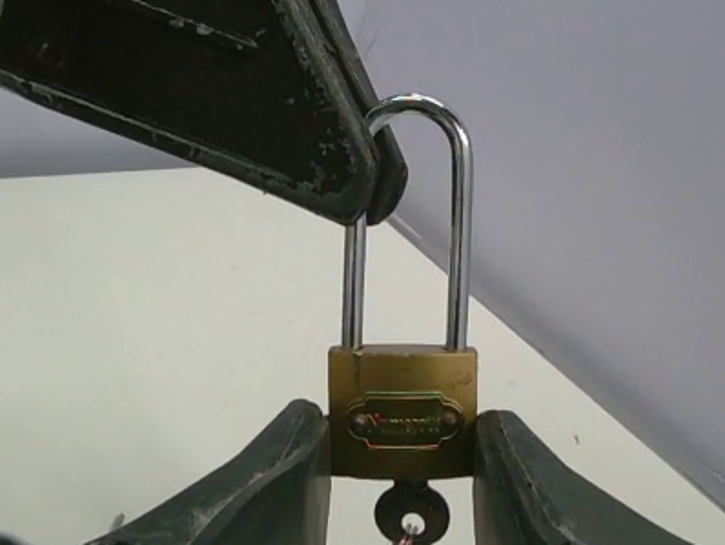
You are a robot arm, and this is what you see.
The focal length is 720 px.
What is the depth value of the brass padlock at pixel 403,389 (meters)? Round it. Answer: 0.14 m.
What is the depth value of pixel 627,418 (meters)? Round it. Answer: 0.71 m.
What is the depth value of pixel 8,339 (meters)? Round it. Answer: 0.56 m.
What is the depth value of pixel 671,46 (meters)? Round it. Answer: 0.65 m.
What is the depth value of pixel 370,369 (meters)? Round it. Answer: 0.14 m.
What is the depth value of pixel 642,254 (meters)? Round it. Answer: 0.70 m.
